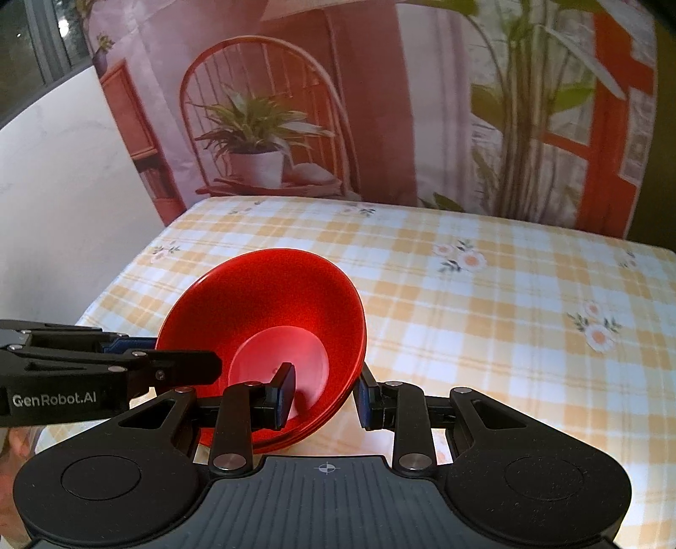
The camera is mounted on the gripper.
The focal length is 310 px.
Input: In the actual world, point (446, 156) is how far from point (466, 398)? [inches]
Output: 19 inches
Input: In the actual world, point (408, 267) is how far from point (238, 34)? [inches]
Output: 20 inches
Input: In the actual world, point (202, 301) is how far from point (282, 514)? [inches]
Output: 6 inches
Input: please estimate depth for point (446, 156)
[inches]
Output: 18 inches
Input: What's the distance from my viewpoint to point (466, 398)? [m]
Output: 0.08 metres
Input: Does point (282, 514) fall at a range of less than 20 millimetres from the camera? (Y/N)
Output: N
